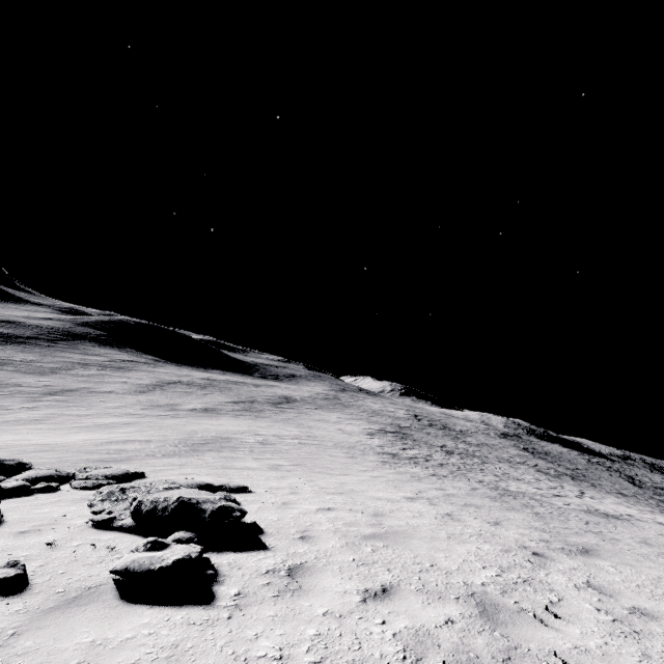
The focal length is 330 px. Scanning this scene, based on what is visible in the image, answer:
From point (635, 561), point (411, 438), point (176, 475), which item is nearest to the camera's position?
point (635, 561)

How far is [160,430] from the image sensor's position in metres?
24.0

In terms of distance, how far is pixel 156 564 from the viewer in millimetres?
3537

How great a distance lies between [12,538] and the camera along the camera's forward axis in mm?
4695

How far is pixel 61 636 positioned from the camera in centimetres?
265

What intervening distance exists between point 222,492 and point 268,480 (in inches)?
128

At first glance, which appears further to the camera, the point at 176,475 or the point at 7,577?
the point at 176,475

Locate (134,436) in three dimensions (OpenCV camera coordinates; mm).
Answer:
(-12325, 6502, 20703)

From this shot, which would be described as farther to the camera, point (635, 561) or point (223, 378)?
point (223, 378)

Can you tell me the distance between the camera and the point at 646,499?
3975cm

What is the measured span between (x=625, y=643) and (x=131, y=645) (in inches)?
177

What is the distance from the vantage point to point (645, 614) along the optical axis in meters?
3.92

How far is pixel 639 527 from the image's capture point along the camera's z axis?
1162cm

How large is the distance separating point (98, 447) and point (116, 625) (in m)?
16.7

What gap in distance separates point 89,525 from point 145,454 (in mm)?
10689

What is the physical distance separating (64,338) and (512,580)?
308ft

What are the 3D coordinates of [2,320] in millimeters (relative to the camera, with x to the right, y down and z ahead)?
(-75530, -2736, 76125)

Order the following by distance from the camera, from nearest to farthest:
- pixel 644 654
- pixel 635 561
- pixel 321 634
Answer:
1. pixel 321 634
2. pixel 644 654
3. pixel 635 561

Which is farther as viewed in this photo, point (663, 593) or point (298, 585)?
point (663, 593)

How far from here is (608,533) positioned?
358 inches

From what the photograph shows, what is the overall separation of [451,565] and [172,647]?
382 centimetres

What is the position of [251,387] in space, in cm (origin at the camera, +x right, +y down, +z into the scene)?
(-1577, 1089, 6512)

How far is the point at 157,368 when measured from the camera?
216 feet
